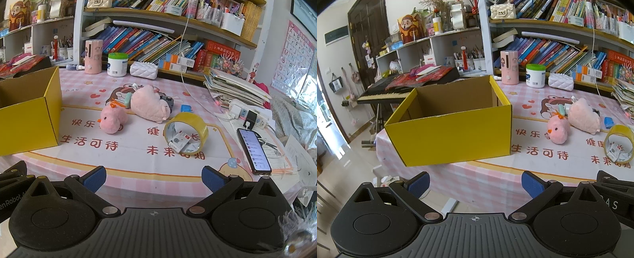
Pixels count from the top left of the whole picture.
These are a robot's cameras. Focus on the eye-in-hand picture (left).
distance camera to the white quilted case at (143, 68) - 605 mm
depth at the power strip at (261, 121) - 444 mm
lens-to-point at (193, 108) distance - 502 mm
